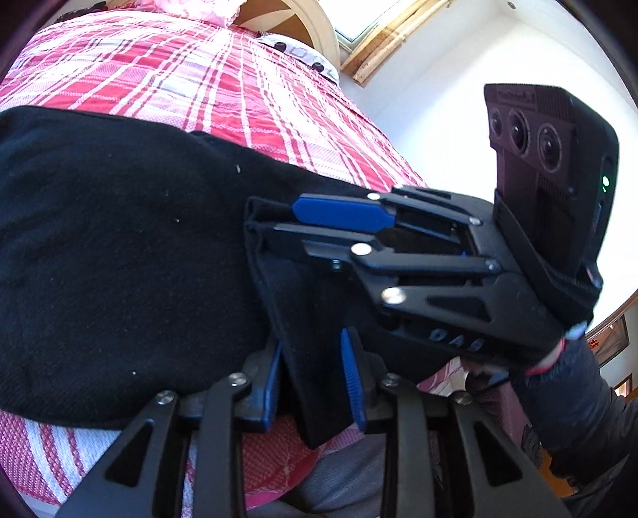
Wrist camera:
How far into the scene is point [422, 164], counting from the camera, in millimeters? Just the number. 1655
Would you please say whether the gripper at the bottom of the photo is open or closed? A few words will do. It is open
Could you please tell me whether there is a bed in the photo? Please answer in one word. Yes
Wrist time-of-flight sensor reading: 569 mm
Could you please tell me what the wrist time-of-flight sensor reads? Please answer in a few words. 569 mm
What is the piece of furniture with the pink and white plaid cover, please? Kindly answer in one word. Bed
